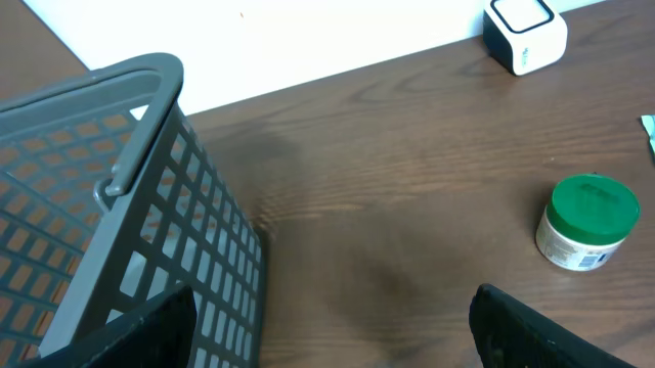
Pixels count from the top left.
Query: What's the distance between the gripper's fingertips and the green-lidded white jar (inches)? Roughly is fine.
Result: 12 in
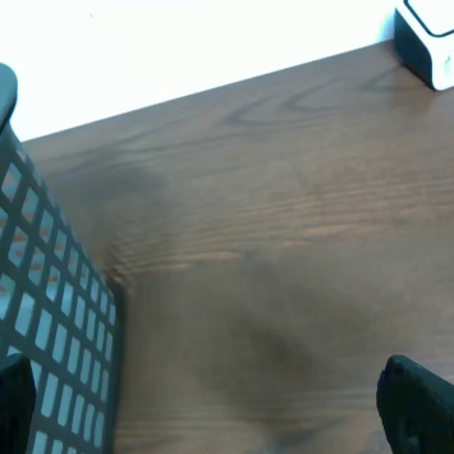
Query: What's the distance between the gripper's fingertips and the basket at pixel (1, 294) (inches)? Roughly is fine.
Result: 8 in
